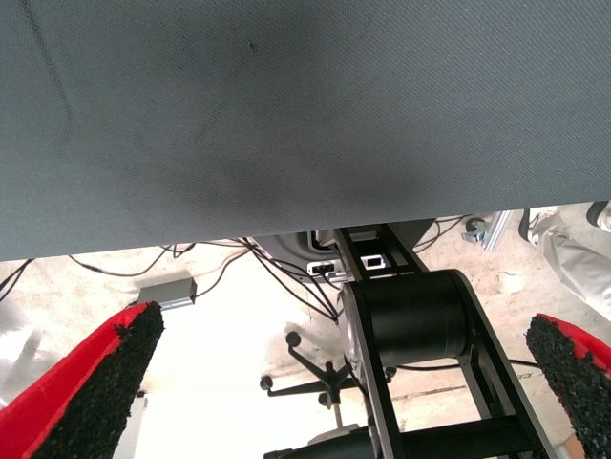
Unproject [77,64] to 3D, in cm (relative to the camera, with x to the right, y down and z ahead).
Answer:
(-8.0, -5.8, 12.6)

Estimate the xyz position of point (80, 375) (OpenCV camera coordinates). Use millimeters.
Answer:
(-42, 26, 67)

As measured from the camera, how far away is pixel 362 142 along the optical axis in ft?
0.522

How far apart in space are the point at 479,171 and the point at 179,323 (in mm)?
1524

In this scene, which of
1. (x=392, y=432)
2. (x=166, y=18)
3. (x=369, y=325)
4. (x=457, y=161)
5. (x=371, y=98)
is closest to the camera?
(x=166, y=18)

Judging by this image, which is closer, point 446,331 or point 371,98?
point 371,98

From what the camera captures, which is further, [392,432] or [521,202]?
[392,432]

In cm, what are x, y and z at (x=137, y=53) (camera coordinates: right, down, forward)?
(-6.0, -6.2, 12.6)

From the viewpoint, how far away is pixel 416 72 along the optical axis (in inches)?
5.63

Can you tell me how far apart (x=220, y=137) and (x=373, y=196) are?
0.247 feet

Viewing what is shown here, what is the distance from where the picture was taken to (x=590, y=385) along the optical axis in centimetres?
7.3

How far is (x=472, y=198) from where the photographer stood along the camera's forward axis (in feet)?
0.610

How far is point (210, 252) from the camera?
1.310 meters

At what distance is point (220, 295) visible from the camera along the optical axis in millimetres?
1427

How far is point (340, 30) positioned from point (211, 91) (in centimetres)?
5.2

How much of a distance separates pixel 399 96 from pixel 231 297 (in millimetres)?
1378

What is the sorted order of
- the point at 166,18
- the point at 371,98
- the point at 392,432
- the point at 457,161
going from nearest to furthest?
the point at 166,18 → the point at 371,98 → the point at 457,161 → the point at 392,432

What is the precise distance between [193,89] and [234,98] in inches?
0.59

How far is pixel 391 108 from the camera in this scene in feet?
0.495

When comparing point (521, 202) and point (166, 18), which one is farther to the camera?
point (521, 202)

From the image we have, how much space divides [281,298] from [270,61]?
54.74 inches

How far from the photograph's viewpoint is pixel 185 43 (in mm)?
126

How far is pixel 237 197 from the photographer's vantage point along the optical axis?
16.8cm
